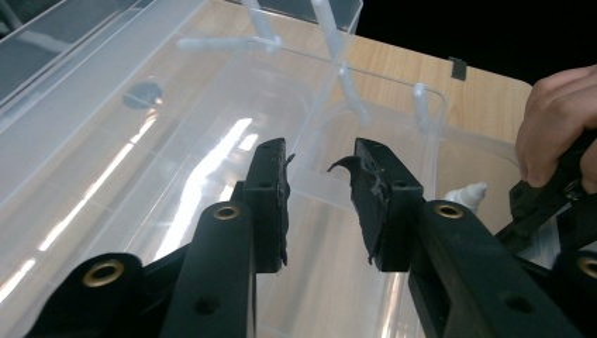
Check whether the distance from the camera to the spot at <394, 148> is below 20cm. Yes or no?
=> No
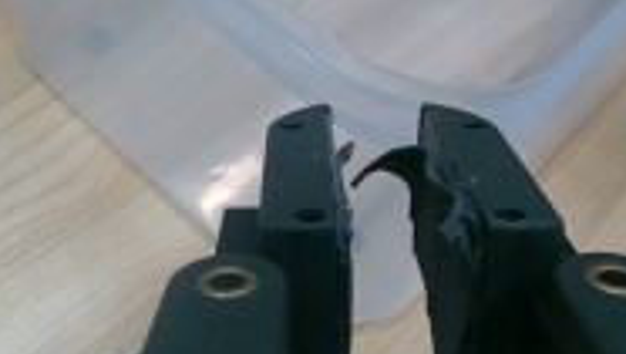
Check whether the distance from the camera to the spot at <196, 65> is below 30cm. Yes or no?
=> Yes
